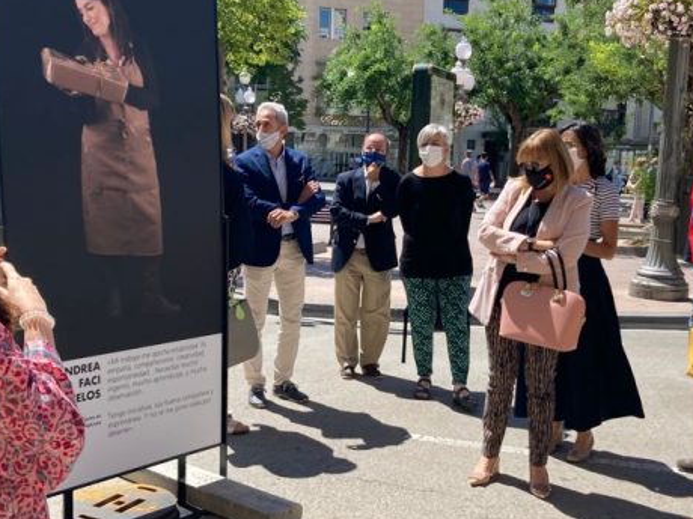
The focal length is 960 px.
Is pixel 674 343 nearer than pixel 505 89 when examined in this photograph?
Yes

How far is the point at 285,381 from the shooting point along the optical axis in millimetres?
6916

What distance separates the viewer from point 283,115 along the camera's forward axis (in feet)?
21.7

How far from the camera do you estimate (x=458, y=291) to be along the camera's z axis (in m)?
6.83

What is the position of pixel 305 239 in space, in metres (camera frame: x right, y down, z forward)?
(-0.30, -0.14, 6.90)

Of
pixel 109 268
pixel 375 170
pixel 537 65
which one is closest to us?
pixel 109 268

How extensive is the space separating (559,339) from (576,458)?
4.13 ft

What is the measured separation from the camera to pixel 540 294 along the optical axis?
4.78m

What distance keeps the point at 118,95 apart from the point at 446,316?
3.54 meters

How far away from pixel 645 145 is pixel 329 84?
84.0 ft

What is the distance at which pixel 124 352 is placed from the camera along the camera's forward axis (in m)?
4.09

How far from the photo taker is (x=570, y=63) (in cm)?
3875

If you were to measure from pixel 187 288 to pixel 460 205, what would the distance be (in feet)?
10.00

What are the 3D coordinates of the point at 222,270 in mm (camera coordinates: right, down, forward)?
(-575, 49, 4434)

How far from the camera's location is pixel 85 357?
3931 mm

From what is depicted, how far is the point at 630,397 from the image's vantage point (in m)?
5.53

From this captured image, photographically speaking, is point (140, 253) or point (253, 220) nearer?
point (140, 253)

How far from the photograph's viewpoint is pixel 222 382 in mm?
4549

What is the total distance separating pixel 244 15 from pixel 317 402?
17.4 m

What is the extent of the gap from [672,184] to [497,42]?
1226 inches

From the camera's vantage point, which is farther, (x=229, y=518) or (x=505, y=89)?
(x=505, y=89)

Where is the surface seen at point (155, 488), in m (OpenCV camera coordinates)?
(-0.97, 1.17, 4.87)

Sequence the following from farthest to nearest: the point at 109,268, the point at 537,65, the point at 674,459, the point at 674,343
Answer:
1. the point at 537,65
2. the point at 674,343
3. the point at 674,459
4. the point at 109,268
